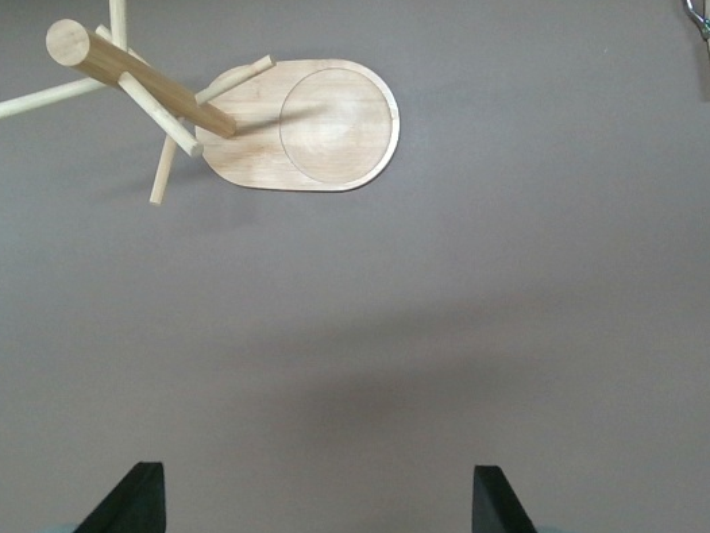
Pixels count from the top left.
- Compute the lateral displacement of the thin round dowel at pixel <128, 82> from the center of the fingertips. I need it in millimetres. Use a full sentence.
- The side offset from the fingertips to the thin round dowel at pixel <128, 82> works out to 126 mm to the left.
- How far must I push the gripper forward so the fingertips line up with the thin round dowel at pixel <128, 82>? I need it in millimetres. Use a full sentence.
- The gripper's remaining advance to be level with the thin round dowel at pixel <128, 82> is 166 mm.
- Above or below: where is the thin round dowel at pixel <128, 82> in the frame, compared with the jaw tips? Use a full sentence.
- The thin round dowel at pixel <128, 82> appears above the jaw tips in the frame.
